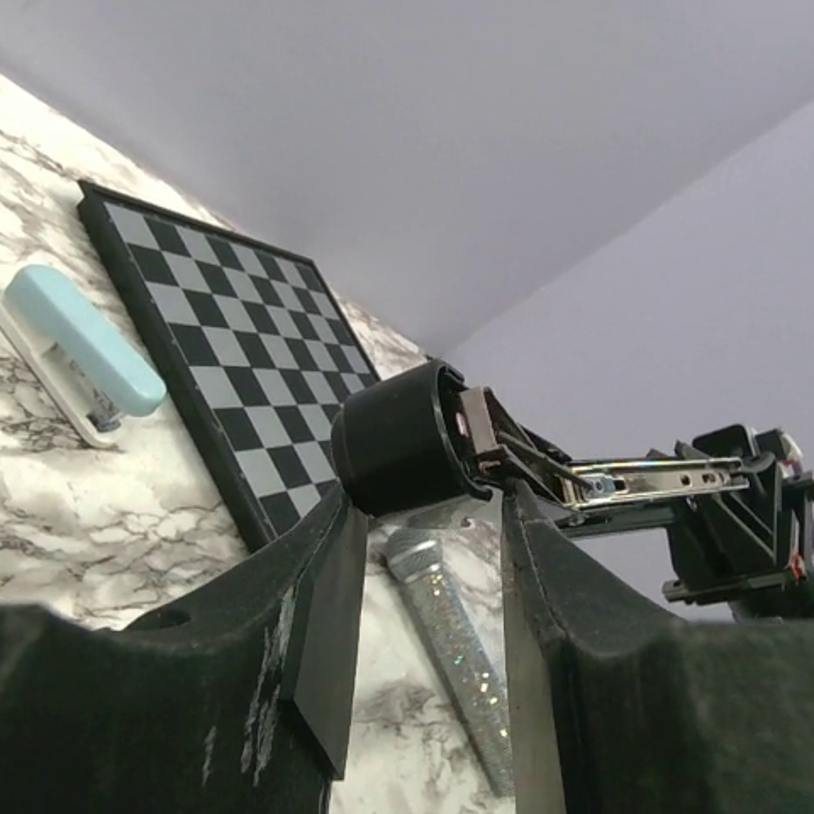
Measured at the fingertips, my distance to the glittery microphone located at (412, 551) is 0.43 m.
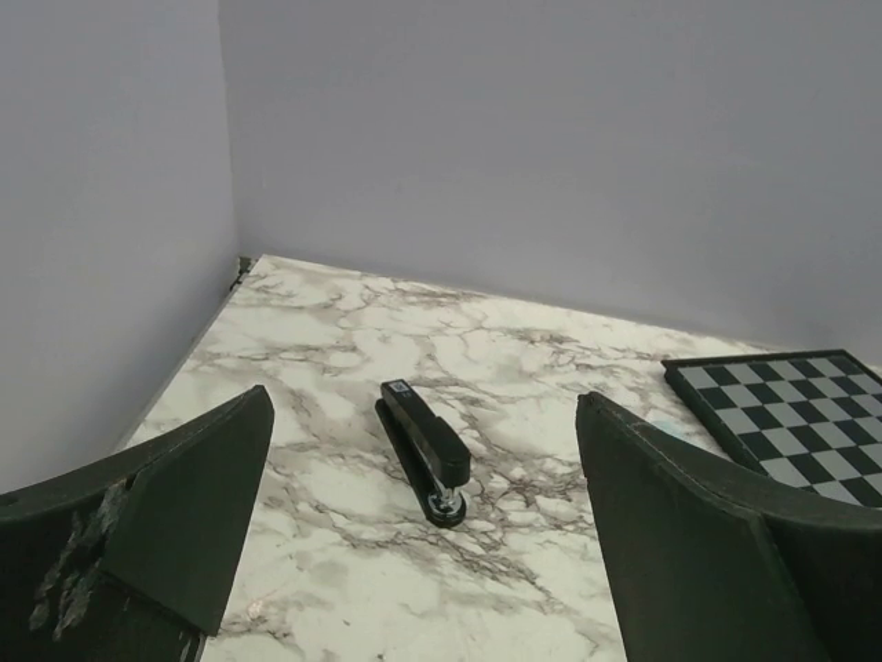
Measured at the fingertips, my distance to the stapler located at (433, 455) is 0.29 m.
